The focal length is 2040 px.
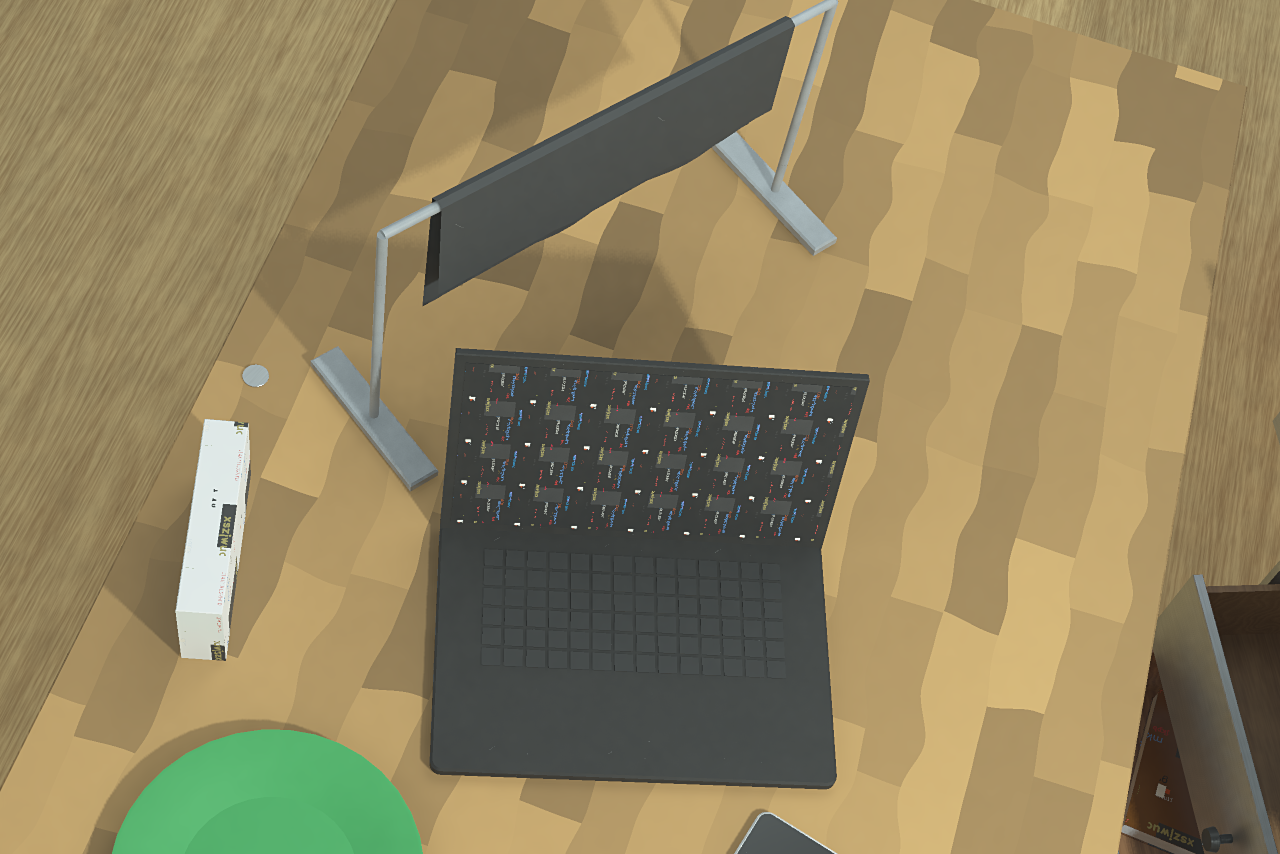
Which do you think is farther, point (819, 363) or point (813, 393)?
point (819, 363)

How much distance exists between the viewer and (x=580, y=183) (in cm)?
174.7

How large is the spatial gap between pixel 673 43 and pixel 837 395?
1.961 feet

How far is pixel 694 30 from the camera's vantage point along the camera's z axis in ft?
7.085

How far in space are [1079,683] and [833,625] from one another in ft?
0.738

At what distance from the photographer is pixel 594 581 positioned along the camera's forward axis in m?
1.786

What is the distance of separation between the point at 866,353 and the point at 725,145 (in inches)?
10.61

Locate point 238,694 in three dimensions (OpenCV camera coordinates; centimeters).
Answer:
(-33.4, 22.3, 170.0)

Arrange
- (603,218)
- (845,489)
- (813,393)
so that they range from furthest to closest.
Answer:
(603,218), (845,489), (813,393)

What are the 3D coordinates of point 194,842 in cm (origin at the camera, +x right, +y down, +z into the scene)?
(-35.5, 33.1, 162.5)

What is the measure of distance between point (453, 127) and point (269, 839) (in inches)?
29.97

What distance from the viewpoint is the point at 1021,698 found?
179.8 centimetres

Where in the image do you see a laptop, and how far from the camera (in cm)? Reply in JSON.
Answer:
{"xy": [637, 570], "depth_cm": 179.7}

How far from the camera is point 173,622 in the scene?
67.94 inches

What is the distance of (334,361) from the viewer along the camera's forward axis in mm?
1869

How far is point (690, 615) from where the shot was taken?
178.2 centimetres

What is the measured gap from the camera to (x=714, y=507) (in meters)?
1.791

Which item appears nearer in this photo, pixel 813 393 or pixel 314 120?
pixel 813 393
